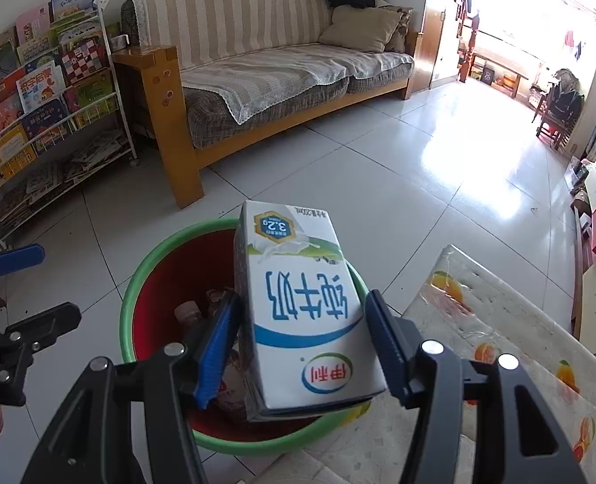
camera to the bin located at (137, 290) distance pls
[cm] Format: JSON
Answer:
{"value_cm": 23.5}
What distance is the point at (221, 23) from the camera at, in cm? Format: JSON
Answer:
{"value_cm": 100.8}
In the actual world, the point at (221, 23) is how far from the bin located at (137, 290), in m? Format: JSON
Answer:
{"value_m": 1.411}
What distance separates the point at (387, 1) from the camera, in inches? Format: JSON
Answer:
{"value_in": 53.7}
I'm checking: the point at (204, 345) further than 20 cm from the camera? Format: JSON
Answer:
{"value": false}
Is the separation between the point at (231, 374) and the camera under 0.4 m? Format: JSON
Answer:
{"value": true}
